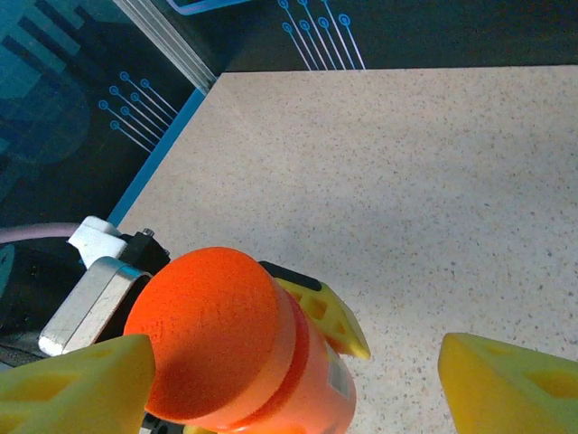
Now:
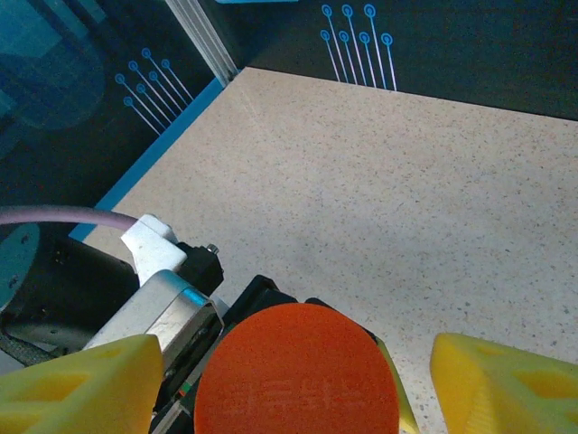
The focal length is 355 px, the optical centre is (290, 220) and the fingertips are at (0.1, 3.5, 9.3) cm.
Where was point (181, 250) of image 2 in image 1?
[123, 239]
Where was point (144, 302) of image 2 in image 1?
[87, 285]
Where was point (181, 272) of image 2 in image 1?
[121, 257]
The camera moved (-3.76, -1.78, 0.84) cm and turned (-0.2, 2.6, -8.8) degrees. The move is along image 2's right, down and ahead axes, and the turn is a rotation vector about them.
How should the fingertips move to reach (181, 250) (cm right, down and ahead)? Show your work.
In image 1: (123, 239)
Lens distortion: small
Without the rotation = (123, 239) rotated by (0.2, -2.6, 8.8) degrees = (102, 211)
Disparity in x = 102 - 181 = -79 px
Pixels from centre = 102 - 290 = -188 px
Depth = (focal length * move right - pixels from centre * move ahead) / disparity = (355 * (-3.76) - (-188) * 0.84) / (-79) = (-1334.8 - (-157.92)) / (-79) = -1176.88 / (-79) = 14.9 cm
Right of the camera = (x - centre x) * depth / focal length = (181 - 290) * 14.9 / 355 = -4.6 cm
Down from the camera = (y - centre y) * depth / focal length = (250 - 220) * 14.9 / 355 = 1.3 cm
From the fingertips = (right, down, depth) - fingertips = (-4.6, 1.3, 14.9) - (0.1, 3.5, 9.3) = (-4.7, -2.2, 5.6) cm
Would closing now pinch that exact spot? no
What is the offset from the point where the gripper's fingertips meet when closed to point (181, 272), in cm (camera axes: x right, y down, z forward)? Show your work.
In image 1: (121, 257)
Lens distortion: small
Without the rotation = (121, 257) rotated by (0.2, -2.6, 8.8) degrees = (97, 228)
Disparity in x = 97 - 181 = -84 px
Pixels from centre = 97 - 290 = -193 px
Depth = (focal length * move right - pixels from centre * move ahead) / disparity = (355 * (-3.76) - (-193) * 0.84) / (-84) = (-1334.8 - (-162.12)) / (-84) = -1172.68 / (-84) = 14.0 cm
Right of the camera = (x - centre x) * depth / focal length = (181 - 290) * 14.0 / 355 = -4.3 cm
Down from the camera = (y - centre y) * depth / focal length = (272 - 220) * 14.0 / 355 = 2.1 cm
From the fingertips = (right, down, depth) - fingertips = (-4.3, 2.1, 14.0) - (0.1, 3.5, 9.3) = (-4.4, -1.4, 4.7) cm
Would closing now pinch that exact spot? no
